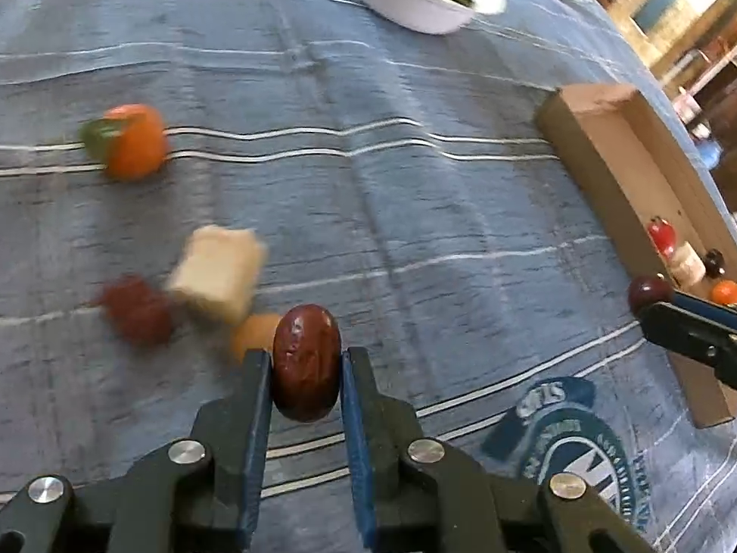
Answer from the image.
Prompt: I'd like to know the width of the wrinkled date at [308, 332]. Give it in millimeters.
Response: 17 mm

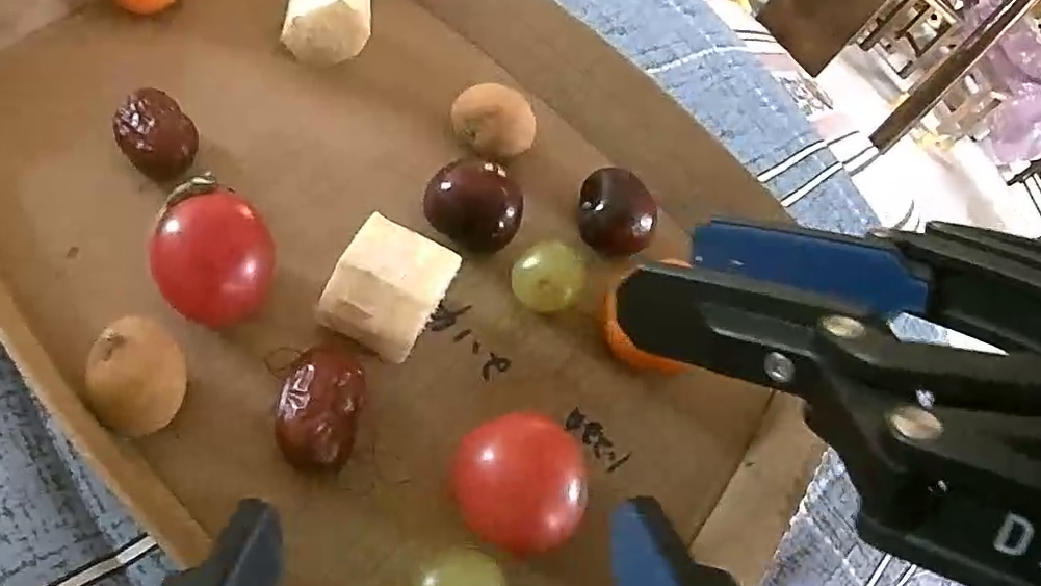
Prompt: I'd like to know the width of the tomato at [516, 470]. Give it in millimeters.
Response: 32 mm

